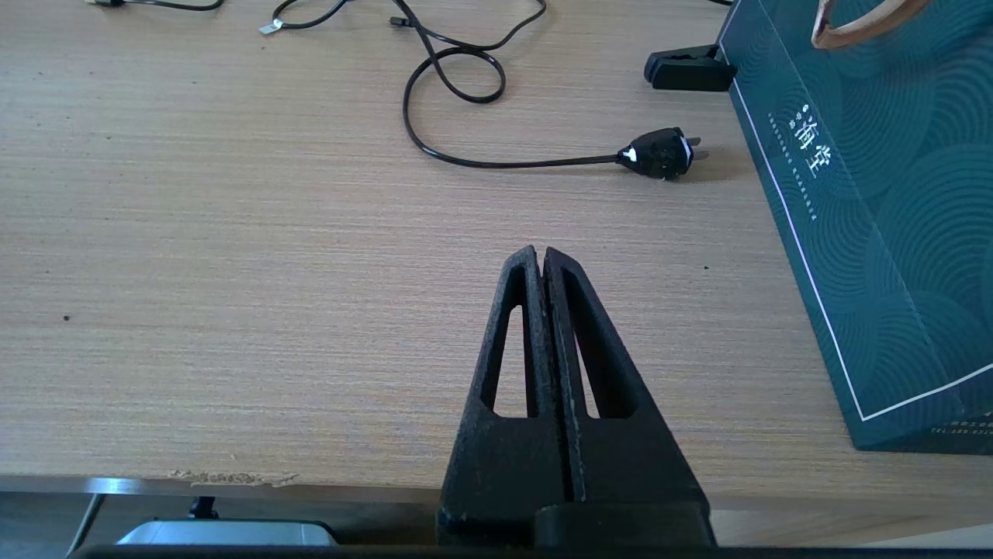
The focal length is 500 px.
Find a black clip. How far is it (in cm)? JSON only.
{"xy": [687, 68], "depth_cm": 35.8}
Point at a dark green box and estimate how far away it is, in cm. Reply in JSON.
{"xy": [866, 115], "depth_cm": 23.8}
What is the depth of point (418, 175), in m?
0.318
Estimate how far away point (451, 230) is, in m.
0.295
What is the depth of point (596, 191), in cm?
31.7
